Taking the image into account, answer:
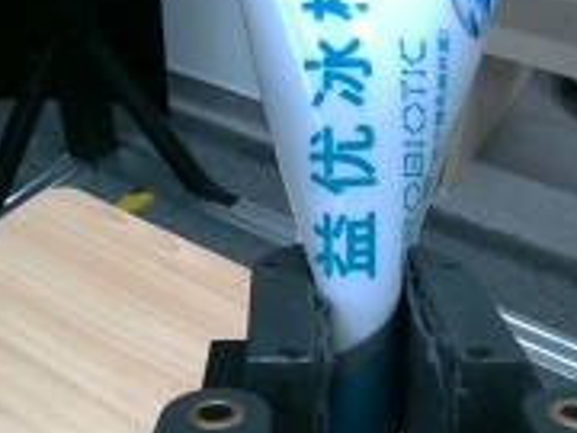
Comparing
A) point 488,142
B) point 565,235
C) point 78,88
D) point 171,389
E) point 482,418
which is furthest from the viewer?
point 488,142

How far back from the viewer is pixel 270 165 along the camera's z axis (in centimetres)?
158.1

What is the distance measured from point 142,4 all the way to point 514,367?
58.77 inches

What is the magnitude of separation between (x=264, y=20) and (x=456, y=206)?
1401 millimetres

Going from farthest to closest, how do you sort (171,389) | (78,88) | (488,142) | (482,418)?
(488,142) > (78,88) > (171,389) > (482,418)

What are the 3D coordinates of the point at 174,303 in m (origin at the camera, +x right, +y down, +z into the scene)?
(-0.075, 0.057, 0.458)

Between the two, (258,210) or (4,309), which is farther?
(258,210)

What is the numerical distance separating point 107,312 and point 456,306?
0.396m

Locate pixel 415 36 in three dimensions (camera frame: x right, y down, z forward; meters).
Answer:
(0.015, -0.021, 0.084)

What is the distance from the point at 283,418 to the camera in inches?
2.97

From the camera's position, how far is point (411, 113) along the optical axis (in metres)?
0.087

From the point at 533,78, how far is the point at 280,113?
188.8cm

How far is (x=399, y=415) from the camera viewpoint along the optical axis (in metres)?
0.095

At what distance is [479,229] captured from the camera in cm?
139.1

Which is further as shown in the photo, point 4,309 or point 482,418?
point 4,309

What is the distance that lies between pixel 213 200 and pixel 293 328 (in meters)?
1.411

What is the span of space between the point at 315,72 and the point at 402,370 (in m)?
0.041

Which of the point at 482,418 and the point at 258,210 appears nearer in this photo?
the point at 482,418

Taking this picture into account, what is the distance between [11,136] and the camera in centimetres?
143.2

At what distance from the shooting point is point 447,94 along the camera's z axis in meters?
0.088

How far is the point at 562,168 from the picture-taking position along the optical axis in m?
1.539

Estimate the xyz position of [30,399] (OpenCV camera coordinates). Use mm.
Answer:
(-150, 107, 400)

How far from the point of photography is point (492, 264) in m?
1.313
